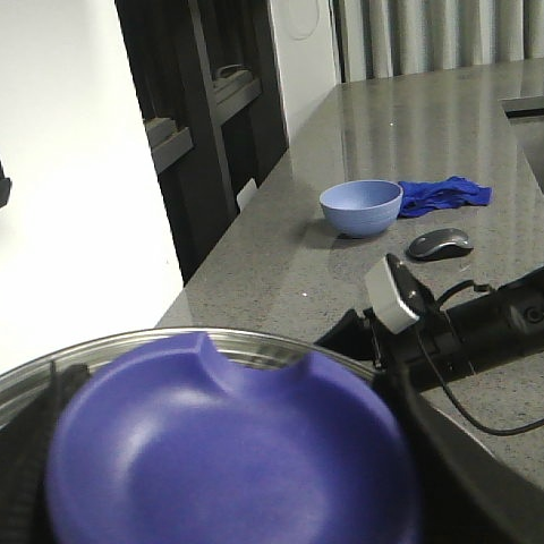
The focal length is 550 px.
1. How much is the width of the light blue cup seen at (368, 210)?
5.1 in
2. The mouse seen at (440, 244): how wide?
1.8 in
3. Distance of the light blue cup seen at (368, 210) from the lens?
36.3 in
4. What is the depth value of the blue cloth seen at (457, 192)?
41.0 in
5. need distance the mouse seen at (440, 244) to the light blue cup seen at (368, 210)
5.0 in
